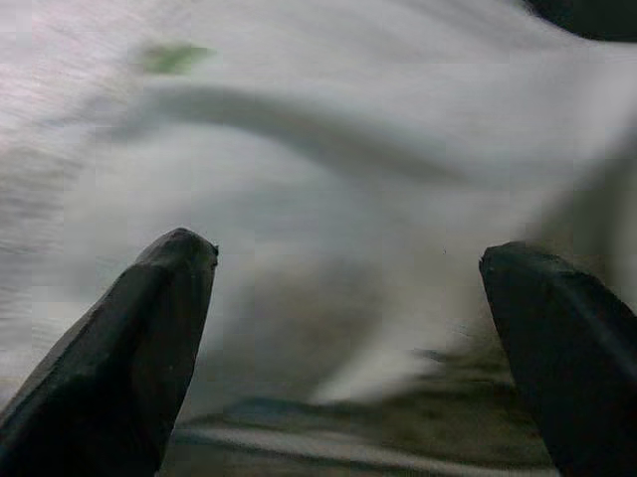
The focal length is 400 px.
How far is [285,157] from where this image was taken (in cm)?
15.1

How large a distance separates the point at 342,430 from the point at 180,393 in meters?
0.146

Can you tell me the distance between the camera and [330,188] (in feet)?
0.488

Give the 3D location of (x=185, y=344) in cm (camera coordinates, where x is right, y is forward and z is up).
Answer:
(-2.7, 8.3, -2.2)

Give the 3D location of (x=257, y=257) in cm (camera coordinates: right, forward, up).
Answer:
(-2.3, 15.2, -0.9)

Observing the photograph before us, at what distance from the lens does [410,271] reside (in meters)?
0.153

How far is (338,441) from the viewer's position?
20.4 centimetres

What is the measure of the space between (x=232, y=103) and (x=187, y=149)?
0.081ft

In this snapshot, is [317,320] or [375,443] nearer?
[317,320]

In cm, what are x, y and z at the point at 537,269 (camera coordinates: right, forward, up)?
(4.3, 8.0, -0.7)

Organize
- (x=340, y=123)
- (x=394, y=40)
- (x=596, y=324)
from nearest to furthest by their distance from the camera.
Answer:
(x=596, y=324) → (x=340, y=123) → (x=394, y=40)

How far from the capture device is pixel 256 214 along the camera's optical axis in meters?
0.152

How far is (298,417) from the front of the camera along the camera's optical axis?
19.9cm

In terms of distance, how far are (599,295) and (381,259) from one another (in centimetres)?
8.6

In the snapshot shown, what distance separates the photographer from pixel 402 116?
0.449 ft

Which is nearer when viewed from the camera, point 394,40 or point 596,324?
point 596,324

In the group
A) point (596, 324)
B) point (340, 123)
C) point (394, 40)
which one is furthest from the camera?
point (394, 40)

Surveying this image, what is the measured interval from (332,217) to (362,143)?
0.029 meters

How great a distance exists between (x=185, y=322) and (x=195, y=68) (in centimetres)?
12.6

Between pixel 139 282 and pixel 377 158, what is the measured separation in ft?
0.316

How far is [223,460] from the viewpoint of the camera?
0.204m

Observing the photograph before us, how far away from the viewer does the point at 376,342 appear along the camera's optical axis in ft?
0.545

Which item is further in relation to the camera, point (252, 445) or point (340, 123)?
point (252, 445)
